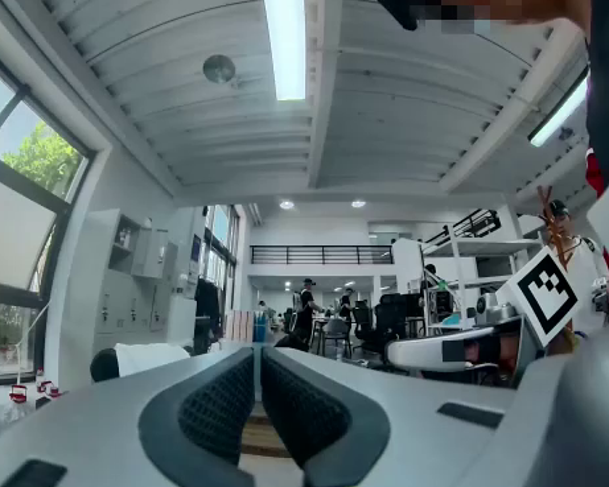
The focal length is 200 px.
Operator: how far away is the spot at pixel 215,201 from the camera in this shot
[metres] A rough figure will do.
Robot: ~2.7 meters
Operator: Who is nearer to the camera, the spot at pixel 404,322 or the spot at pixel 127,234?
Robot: The spot at pixel 127,234
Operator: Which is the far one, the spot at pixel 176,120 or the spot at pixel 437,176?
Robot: The spot at pixel 437,176
